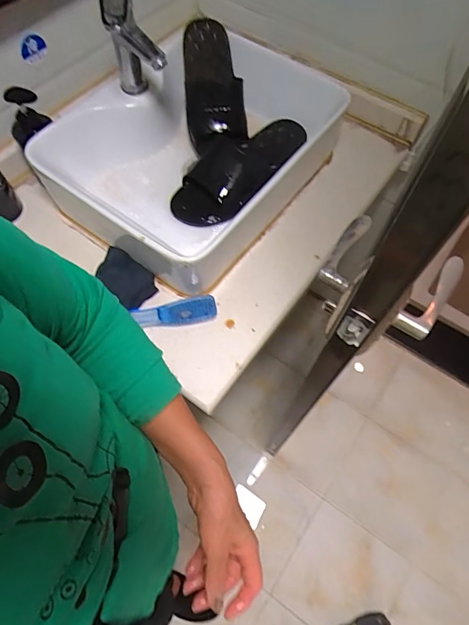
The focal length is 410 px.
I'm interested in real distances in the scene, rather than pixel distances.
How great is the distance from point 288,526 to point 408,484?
1.316 ft

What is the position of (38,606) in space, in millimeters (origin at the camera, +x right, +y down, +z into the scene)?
(-110, 166, 232)

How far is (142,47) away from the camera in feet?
1.921

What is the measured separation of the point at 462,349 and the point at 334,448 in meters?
0.607

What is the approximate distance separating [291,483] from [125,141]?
105.6 cm

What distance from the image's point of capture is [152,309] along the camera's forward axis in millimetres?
644

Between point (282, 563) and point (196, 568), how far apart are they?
0.854 m

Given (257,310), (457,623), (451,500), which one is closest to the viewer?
(257,310)

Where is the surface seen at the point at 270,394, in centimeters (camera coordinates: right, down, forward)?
(11.7, 26.7, 132.1)

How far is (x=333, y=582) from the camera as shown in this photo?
45.03 inches

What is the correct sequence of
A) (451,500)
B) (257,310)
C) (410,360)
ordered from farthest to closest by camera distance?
(410,360) → (451,500) → (257,310)

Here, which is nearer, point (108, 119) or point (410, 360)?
point (108, 119)

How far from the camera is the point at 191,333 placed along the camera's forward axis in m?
0.650

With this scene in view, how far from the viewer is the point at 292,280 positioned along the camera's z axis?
2.296ft

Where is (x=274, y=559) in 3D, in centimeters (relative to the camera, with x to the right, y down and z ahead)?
(11.7, 72.6, 118.6)

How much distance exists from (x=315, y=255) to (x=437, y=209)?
0.482 m

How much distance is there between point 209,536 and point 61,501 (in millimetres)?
213

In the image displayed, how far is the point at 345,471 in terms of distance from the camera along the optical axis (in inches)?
49.94

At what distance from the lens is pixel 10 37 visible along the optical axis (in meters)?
0.640

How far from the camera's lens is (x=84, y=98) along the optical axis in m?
0.702

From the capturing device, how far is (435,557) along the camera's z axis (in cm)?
115.9

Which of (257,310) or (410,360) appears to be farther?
(410,360)

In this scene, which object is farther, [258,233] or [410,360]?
[410,360]
